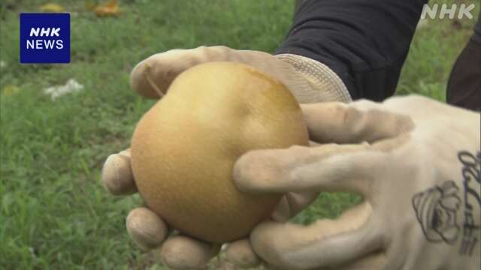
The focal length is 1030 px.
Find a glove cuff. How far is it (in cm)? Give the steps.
Position in the image: (315, 80)
Opposite edges: (273, 55), (348, 102)
Apparent span = sqrt((348 - 273)**2 + (102 - 55)**2) = 89 px
True span ~ 6.2 cm
Distance from the camera = focal length * true span / apparent span = 1030 * 6.2 / 89 = 71.8 cm
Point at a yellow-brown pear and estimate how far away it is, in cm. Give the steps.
Position in the image: (213, 148)
Opposite edges: (170, 224), (255, 70)
Apparent span = sqrt((255 - 170)**2 + (224 - 70)**2) = 176 px
True span ~ 9.5 cm
Distance from the camera = focal length * true span / apparent span = 1030 * 9.5 / 176 = 55.6 cm
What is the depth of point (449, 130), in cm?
56.0
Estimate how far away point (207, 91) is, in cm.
55.6
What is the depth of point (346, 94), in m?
0.736
